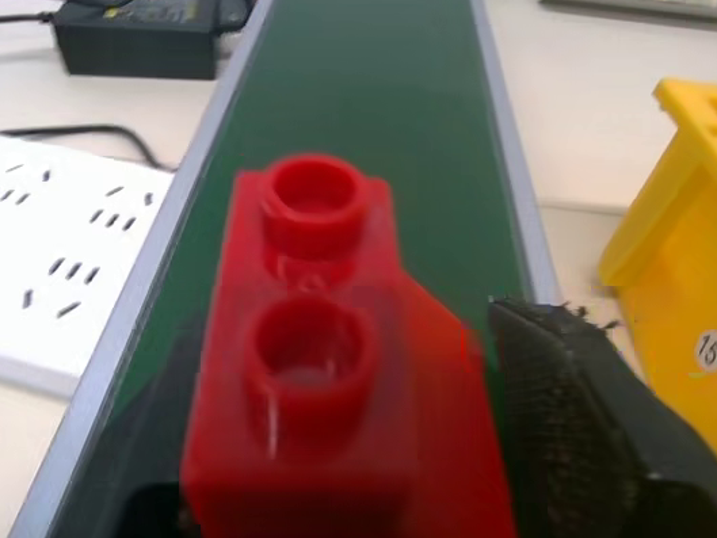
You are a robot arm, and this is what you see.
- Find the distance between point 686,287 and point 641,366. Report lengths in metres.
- It's about 0.035 metres.
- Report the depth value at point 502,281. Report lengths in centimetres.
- 12.2 centimetres, roughly.
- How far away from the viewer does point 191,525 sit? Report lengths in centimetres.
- Roughly 6.0 centimetres.
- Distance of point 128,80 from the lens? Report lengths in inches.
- Somewhere near 11.8 inches.
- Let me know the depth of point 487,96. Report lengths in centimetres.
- Looks like 17.9 centimetres.
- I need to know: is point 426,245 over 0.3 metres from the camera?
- no
